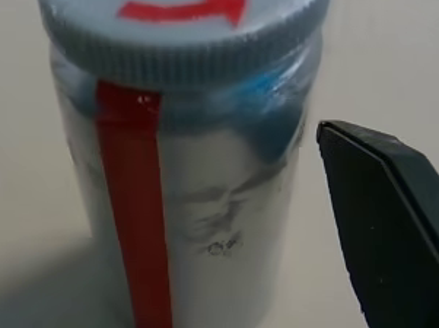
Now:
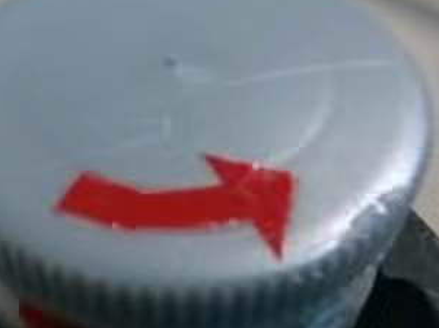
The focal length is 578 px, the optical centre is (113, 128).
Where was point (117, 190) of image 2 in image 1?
moved
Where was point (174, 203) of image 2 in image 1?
moved
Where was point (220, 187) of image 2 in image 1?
moved
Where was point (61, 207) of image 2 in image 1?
moved
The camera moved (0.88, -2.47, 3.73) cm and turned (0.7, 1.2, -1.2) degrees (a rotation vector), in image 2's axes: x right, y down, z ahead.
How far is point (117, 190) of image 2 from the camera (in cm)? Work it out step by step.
Match in image 1: it moved, so can't triangulate
Depth by eye ~ 6.3 cm
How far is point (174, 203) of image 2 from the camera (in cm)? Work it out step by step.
Match in image 1: it moved, so can't triangulate
Depth by eye ~ 6.2 cm
